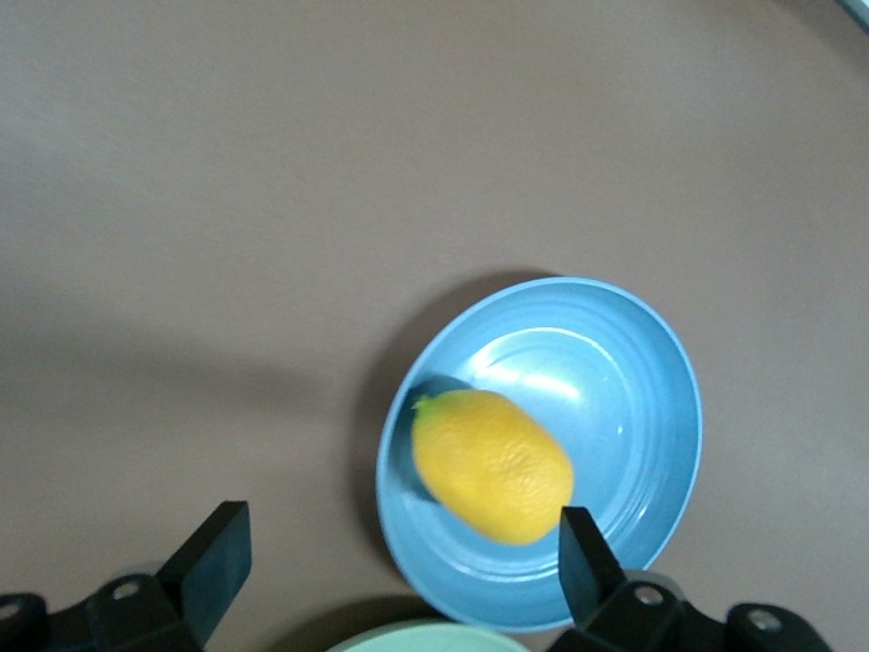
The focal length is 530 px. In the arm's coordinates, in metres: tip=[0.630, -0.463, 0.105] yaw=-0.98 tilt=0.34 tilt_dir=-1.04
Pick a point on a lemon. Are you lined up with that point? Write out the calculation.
Lemon: at (486, 461)
Going straight down, the gripper lands at: (344, 432)
Gap right in the picture ≈ 0.052 m
Gap up in the picture ≈ -0.002 m
Picture right, in the arm's axes = (cos(yaw), sin(yaw)) = (cos(-0.98), sin(-0.98)) = (0.557, -0.830)
Picture up, in the arm's axes = (-sin(yaw), cos(yaw)) = (0.830, 0.557)
Move = gap right × picture right + gap up × picture up = 0.052 × (0.557, -0.830) + (-0.002) × (0.830, 0.557) = (0.027, -0.044) m
Goal = tip + move = (0.630, -0.463) + (0.027, -0.044) = (0.657, -0.507) m
Distance to move = √(0.027² + (-0.044)²) = 0.052 m
Lined up (within 0.02 m)? 0.052 ≥ 0.02, so no
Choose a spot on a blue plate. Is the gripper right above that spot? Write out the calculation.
Blue plate: at (575, 349)
Going straight down, the gripper lands at: (344, 432)
Gap right in the picture ≈ 0.132 m
Gap up in the picture ≈ 0.035 m
Picture right, in the arm's axes = (cos(yaw), sin(yaw)) = (cos(-0.98), sin(-0.98)) = (0.557, -0.830)
Picture up, in the arm's axes = (-sin(yaw), cos(yaw)) = (0.830, 0.557)
Move = gap right × picture right + gap up × picture up = 0.132 × (0.557, -0.830) + 0.035 × (0.830, 0.557) = (0.103, -0.090) m
Goal = tip + move = (0.630, -0.463) + (0.103, -0.090) = (0.733, -0.553) m
Distance to move = √(0.103² + (-0.090)²) = 0.137 m
Lined up (within 0.02 m)? 0.137 ≥ 0.02, so no
